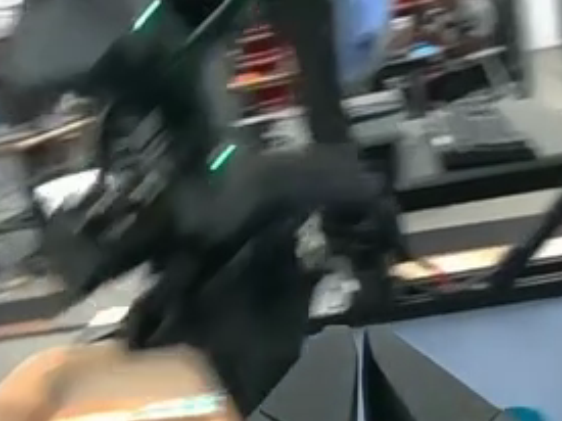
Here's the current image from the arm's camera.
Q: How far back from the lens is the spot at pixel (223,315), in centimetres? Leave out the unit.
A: 29.2
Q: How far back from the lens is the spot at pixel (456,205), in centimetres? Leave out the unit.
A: 111.3
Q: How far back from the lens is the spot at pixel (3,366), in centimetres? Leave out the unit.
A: 309.9
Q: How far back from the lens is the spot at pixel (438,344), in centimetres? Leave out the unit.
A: 67.1
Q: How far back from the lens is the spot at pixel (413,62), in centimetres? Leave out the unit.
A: 434.1
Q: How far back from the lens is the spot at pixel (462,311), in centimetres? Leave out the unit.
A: 73.1
